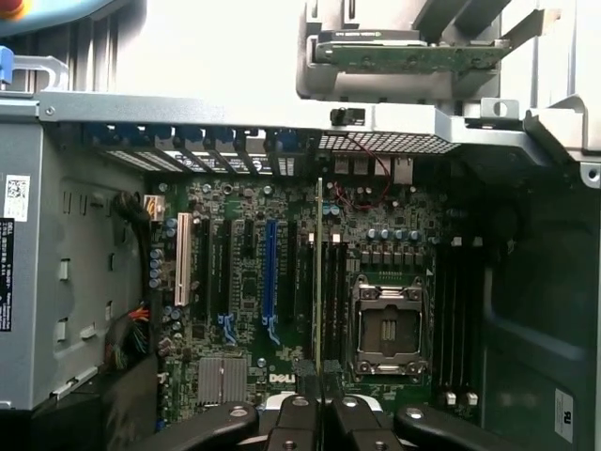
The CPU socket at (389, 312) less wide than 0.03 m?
no
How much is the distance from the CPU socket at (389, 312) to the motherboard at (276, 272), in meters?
Close to 0.115 m.
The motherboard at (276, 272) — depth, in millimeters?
Looks like 357 mm.
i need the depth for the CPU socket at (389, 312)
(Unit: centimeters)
The CPU socket at (389, 312) sits about 35.6 cm away.
